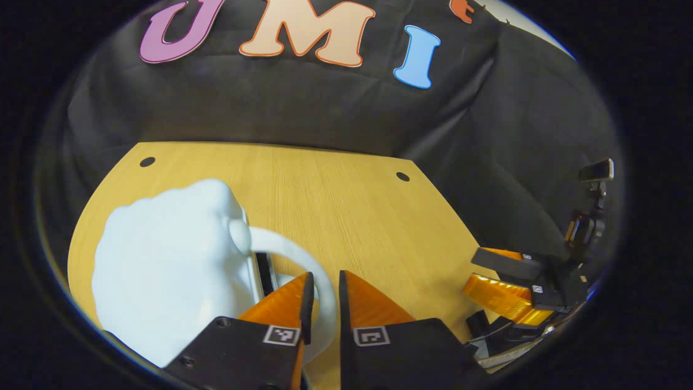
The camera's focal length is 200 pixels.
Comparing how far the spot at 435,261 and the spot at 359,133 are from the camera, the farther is the spot at 359,133.
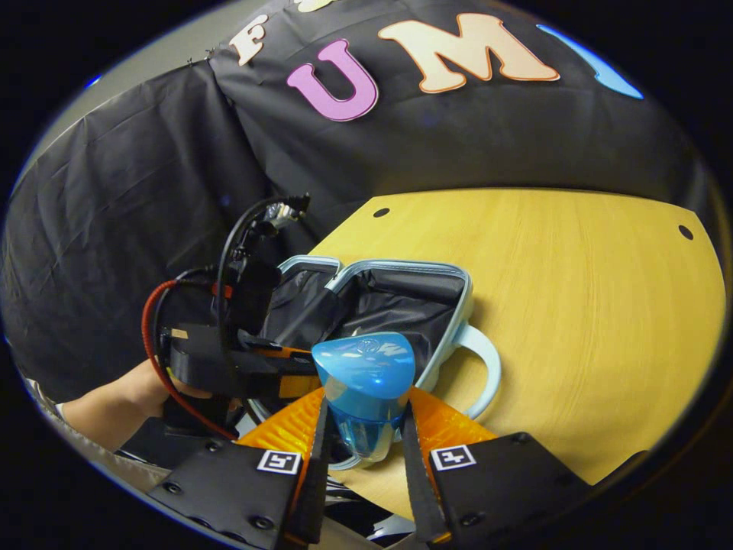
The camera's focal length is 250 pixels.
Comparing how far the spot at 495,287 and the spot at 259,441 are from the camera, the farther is the spot at 495,287.
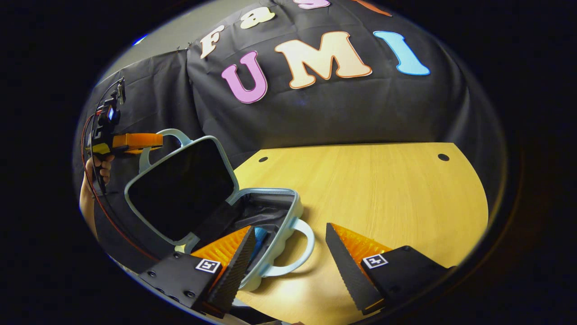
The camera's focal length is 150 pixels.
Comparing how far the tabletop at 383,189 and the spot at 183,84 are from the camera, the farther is the spot at 183,84.
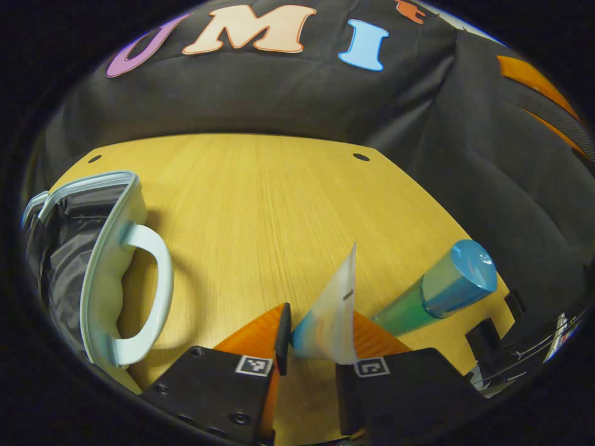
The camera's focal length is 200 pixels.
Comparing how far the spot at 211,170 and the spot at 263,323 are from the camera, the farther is the spot at 211,170.
